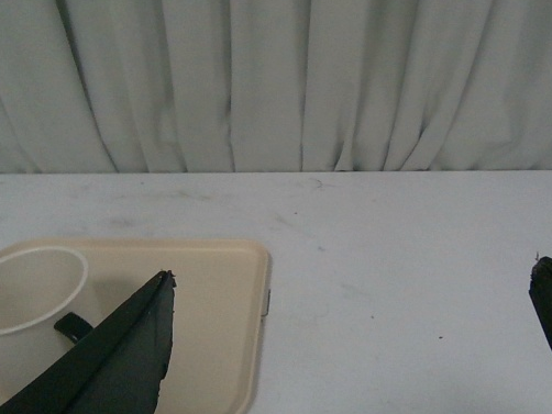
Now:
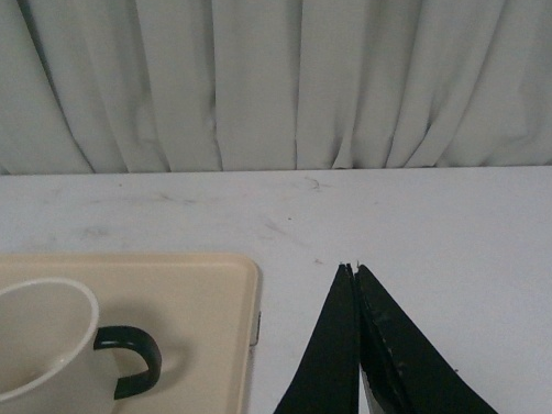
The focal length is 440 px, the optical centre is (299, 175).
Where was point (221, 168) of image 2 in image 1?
[233, 169]
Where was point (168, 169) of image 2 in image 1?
[185, 170]
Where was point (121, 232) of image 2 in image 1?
[144, 223]
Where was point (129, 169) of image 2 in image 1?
[149, 170]
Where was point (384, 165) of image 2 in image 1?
[381, 168]
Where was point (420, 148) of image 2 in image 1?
[414, 153]
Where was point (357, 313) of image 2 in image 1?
on the gripper
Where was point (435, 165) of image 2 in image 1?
[429, 168]
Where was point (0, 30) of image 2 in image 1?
[46, 42]
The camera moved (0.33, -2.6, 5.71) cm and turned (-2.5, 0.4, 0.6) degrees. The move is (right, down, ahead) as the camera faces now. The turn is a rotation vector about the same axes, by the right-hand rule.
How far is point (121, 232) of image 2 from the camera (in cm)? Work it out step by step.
In image 1: (144, 223)
Lens distortion: small
Without the rotation = (144, 223) rotated by (2.5, -0.4, -0.6) degrees = (142, 205)
Shift in y = 205 - 232 = -27 px
Pixels from centre = 205 - 175 = 30 px
Depth = (focal length * move down - pixels from centre * move ahead) / shift = (440 * (-2.6) - 30 * 5.71) / (-27) = (-1144 - 171.3) / (-27) = -1315.3 / (-27) = 48.7 cm
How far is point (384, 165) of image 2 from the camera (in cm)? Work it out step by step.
In image 1: (381, 168)
Lens distortion: small
Without the rotation = (381, 168) rotated by (2.5, -0.4, -0.6) degrees = (378, 148)
Shift in y = 148 - 165 = -17 px
Pixels from centre = 148 - 175 = -27 px
Depth = (focal length * move down - pixels from centre * move ahead) / shift = (440 * (-2.6) - (-27) * 5.71) / (-17) = (-1144 - (-154.17)) / (-17) = -989.83 / (-17) = 58.2 cm
